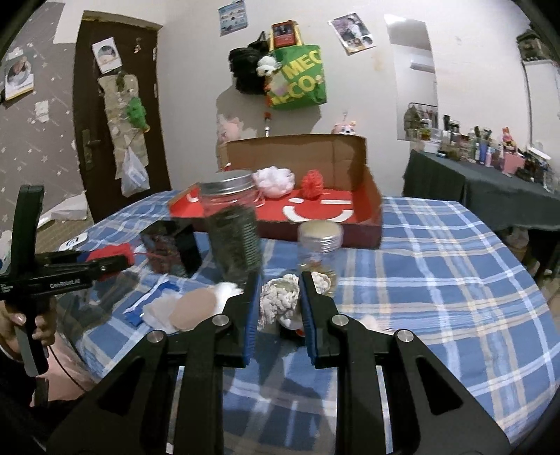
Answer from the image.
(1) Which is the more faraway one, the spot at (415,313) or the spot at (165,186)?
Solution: spot at (165,186)
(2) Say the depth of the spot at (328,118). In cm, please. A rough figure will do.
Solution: 119
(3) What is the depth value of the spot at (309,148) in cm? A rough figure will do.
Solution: 50
